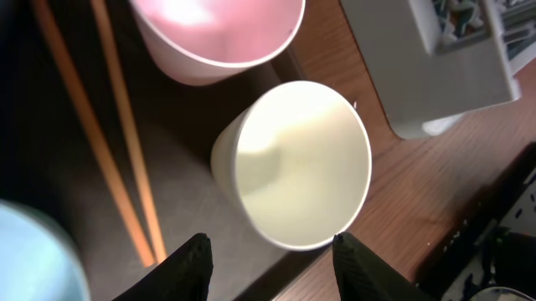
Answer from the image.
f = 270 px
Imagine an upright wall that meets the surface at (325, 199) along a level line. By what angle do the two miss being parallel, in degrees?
8 deg
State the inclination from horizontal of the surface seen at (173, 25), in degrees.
1 deg
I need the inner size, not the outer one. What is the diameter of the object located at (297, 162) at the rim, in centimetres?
7 cm
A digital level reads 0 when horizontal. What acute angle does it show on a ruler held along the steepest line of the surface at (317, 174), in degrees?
85 deg
